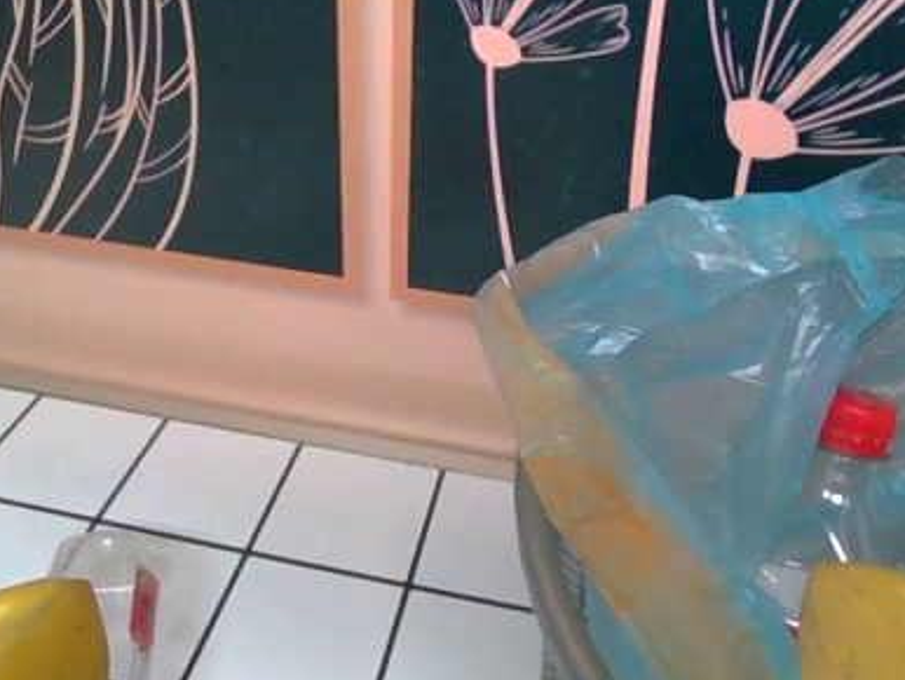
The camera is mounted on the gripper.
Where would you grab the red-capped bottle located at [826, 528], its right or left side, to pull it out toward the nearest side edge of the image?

Right

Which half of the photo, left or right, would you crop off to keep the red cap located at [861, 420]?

Left

